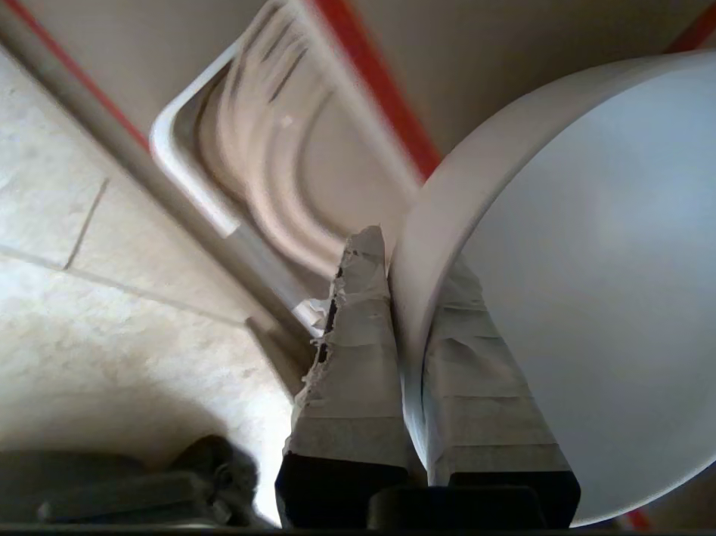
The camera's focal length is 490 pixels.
Question: Identify the one closer to the camera: the spot at pixel column 100, row 294 or the spot at pixel column 134, row 507.
Answer: The spot at pixel column 134, row 507

Question: distance from camera to the spot at pixel column 221, row 396?
Answer: 68.2 cm

Question: Range to the spot at pixel column 112, row 422?
Answer: 62.3 cm

Question: How far away does the spot at pixel column 23, row 97 sit from the point where this was shot?
Answer: 48.6 cm

Question: depth from camera for the spot at pixel column 296, row 336
Answer: 56.6 cm

Question: Less than 100 cm between the lens and the spot at pixel column 128, row 231? True or false?
Answer: True

